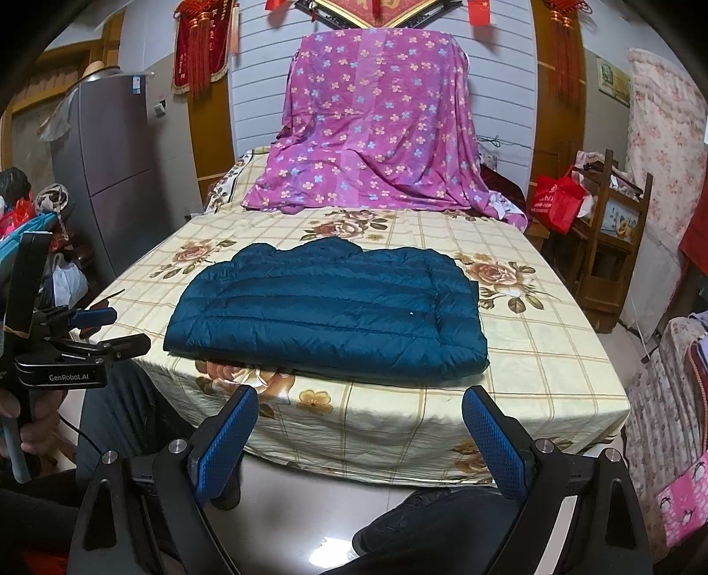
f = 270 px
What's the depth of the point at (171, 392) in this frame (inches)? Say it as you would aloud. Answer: Nineteen inches
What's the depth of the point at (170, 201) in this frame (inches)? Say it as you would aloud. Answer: Sixty-two inches
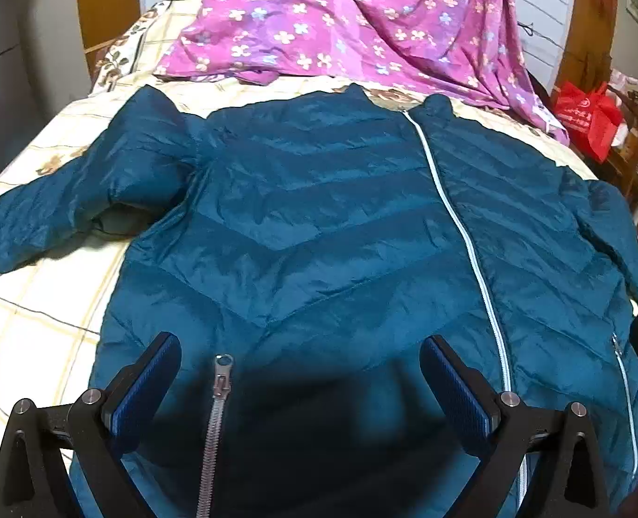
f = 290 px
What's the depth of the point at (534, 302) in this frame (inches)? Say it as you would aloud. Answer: Seven inches
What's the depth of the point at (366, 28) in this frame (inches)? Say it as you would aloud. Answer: Twenty-six inches
